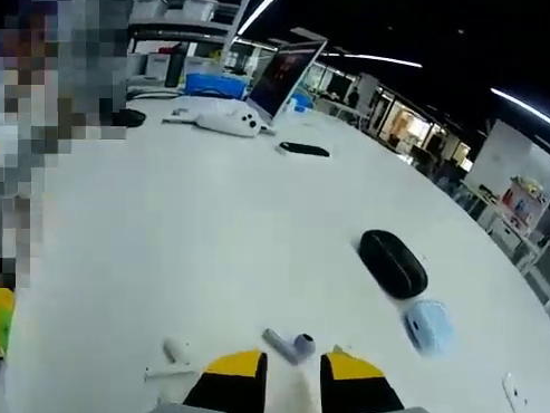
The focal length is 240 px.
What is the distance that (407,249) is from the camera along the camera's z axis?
0.225 meters

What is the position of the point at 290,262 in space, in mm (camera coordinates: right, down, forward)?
(13, 49, 199)

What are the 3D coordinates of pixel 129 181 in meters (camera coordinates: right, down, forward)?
(-0.169, -0.035, 0.237)

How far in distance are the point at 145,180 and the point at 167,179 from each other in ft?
0.091

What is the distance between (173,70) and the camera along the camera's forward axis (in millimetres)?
941

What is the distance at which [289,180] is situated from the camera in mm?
343

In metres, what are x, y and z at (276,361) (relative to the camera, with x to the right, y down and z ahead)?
(-0.001, 0.092, 0.120)

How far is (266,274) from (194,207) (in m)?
0.103

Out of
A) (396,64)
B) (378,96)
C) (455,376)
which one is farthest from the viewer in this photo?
(378,96)

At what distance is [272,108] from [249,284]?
0.466m

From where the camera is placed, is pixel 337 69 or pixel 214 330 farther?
pixel 337 69

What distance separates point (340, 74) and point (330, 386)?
6.630 metres

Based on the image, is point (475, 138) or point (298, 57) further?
point (475, 138)

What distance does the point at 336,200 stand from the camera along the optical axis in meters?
0.333

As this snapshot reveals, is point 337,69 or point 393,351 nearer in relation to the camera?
point 393,351

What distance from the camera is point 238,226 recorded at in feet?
0.727

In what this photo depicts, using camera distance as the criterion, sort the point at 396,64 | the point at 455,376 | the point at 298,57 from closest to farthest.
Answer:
the point at 455,376 → the point at 298,57 → the point at 396,64

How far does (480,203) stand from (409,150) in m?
2.829

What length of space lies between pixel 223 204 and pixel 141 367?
17.8 centimetres

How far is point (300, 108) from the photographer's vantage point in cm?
107.6

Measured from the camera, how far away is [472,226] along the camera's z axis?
0.543 metres

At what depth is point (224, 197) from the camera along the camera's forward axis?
259 millimetres

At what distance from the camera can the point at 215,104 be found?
629 millimetres
